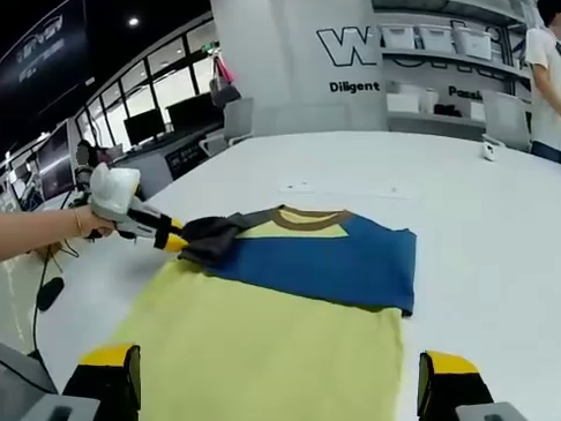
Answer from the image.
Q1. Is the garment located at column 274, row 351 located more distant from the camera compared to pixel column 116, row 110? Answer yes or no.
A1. No.

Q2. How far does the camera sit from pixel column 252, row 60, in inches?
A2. 89.4 inches.

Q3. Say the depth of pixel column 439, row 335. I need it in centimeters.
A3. 18.2 centimeters.

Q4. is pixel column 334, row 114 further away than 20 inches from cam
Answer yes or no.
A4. Yes.

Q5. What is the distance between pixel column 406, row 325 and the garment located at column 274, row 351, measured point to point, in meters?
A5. 0.139 meters.

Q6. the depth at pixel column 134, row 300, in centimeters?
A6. 30.7 centimeters.

